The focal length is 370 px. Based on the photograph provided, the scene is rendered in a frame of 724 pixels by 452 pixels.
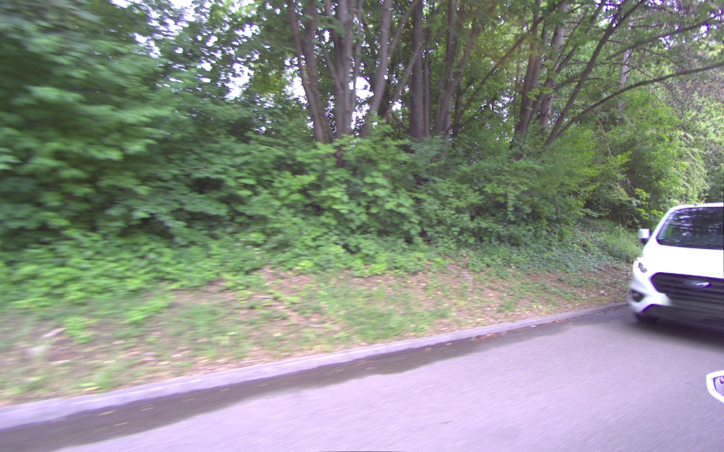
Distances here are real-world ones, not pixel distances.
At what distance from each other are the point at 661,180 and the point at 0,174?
17.3 meters

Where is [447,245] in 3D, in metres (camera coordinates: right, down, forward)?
(1.80, 0.34, 8.12)

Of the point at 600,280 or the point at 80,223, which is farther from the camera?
the point at 600,280

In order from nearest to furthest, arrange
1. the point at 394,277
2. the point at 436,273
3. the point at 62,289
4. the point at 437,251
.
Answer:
the point at 62,289 < the point at 394,277 < the point at 436,273 < the point at 437,251

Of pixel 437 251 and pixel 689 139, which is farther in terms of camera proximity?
pixel 689 139

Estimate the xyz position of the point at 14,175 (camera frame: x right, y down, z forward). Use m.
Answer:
(-3.88, -0.56, 4.11)

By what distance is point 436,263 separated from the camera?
7288 millimetres

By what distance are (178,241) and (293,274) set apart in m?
1.69

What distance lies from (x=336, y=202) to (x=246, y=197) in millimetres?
1540

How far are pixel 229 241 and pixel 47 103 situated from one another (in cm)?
263

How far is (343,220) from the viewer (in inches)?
267

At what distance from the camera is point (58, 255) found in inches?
170

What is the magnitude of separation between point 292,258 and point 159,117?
266 centimetres

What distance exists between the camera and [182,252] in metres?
5.23

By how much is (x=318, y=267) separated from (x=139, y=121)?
10.1 ft

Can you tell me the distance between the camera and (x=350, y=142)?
20.9ft

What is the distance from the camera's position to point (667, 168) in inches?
518

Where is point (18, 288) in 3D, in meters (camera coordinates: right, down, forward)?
(-3.73, 0.62, 4.00)

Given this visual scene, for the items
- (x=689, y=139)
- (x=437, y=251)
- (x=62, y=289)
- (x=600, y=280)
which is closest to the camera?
(x=62, y=289)

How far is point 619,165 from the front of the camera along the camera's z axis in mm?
14269

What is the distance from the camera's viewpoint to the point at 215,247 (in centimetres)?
555

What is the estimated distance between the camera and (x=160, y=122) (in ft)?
15.4

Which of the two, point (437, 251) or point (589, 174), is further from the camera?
point (589, 174)
